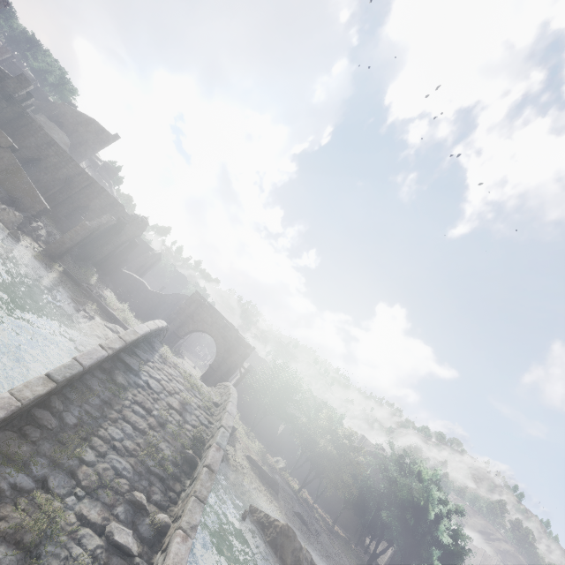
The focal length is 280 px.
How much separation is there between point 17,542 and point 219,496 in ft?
49.9

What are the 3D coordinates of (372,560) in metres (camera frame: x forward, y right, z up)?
(30.16, 9.66, -29.64)

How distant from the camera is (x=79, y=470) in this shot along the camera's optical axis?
5.13 meters

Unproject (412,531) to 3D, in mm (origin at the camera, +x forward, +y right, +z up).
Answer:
(28562, 13166, -25126)

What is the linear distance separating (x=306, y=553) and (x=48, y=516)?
15.2m

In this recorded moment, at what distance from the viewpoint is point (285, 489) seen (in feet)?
84.0

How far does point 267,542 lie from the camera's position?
14008 millimetres

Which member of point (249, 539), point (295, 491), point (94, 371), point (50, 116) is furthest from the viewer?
point (50, 116)

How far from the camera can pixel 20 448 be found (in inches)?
185

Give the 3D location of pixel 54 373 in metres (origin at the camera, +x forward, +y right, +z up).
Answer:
(5.42, -4.38, -1.75)

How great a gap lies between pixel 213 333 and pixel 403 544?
28.9 meters

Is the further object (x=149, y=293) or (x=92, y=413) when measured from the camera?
(x=149, y=293)

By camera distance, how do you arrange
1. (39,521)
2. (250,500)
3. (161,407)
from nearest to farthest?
(39,521), (161,407), (250,500)

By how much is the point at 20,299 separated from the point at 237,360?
14.4 m

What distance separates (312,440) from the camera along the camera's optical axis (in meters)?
29.1

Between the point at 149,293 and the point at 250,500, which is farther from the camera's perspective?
the point at 149,293

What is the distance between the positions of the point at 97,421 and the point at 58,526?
2040mm

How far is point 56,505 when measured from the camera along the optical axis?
448 centimetres

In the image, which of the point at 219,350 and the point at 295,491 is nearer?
the point at 219,350

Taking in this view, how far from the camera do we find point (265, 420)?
1608 inches

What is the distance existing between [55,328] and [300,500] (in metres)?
25.5

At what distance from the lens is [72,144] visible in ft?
203

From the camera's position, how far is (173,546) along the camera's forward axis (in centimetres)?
473
